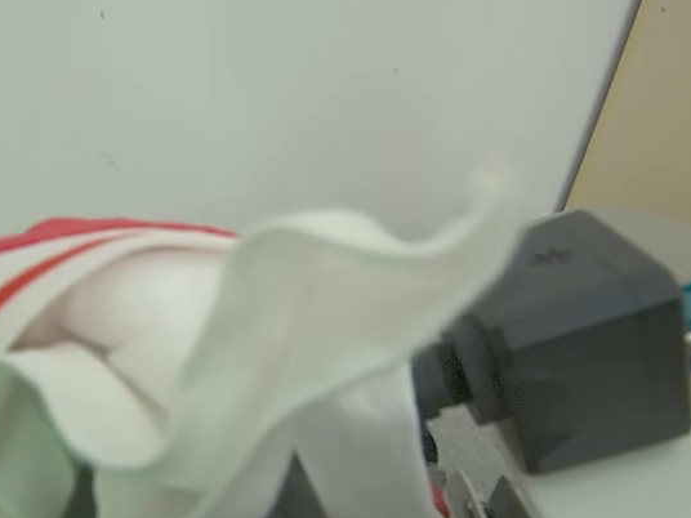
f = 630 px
So how far away from us is pixel [440, 38] in this picture? A rough figure will do. Spell it out.
One hundred ten centimetres.
Camera distance of pixel [453, 157]? A rough figure will do. Spell it out.
One hundred twenty-four centimetres.
So how far away from us is pixel [275, 178] in this picture? A rough figure will do. Spell it out.
Ninety centimetres.
How far into the scene is pixel [494, 25], counting from the camera? A rough figure will do. Spell it out.
One hundred nineteen centimetres.
